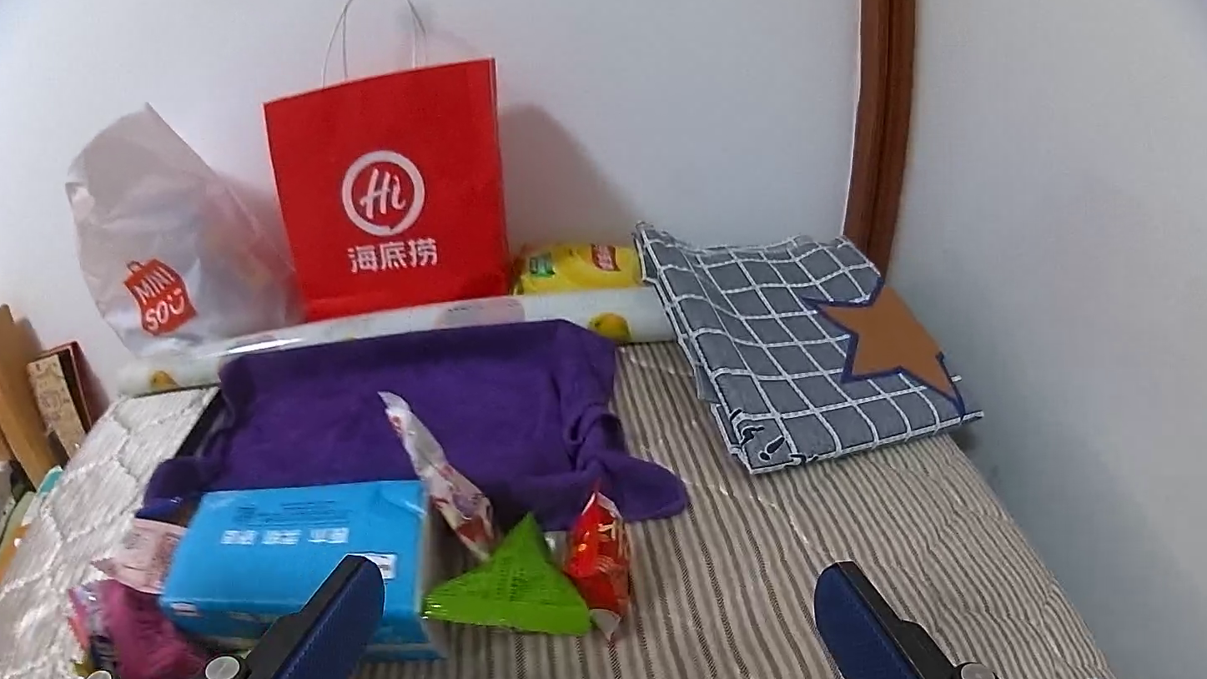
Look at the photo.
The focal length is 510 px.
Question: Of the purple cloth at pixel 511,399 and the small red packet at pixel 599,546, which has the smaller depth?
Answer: The small red packet is nearer the lens.

